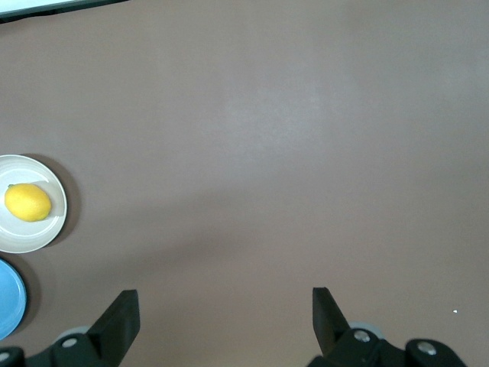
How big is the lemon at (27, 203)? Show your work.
True size: about 7.3 cm
Edges: (27, 183), (27, 221)
Apparent size = 221 - 183 = 38 px
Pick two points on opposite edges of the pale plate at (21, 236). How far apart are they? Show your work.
True size: about 18.7 cm
Edges: (33, 159), (33, 250)
Apparent size = 250 - 159 = 91 px
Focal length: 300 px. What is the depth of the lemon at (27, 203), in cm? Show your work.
Distance from the camera = focal length * true size / apparent size = 300 * 7.3 / 38 = 57.6 cm
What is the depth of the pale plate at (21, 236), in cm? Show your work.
Distance from the camera = focal length * true size / apparent size = 300 * 18.7 / 91 = 61.6 cm
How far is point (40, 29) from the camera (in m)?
0.579
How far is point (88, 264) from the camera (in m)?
0.626
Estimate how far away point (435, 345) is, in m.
0.094
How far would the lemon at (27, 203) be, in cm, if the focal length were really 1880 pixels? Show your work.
Distance from the camera = focal length * true size / apparent size = 1880 * 7.3 / 38 = 361.2 cm
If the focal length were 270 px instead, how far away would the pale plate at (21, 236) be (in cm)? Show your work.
Distance from the camera = focal length * true size / apparent size = 270 * 18.7 / 91 = 55.5 cm
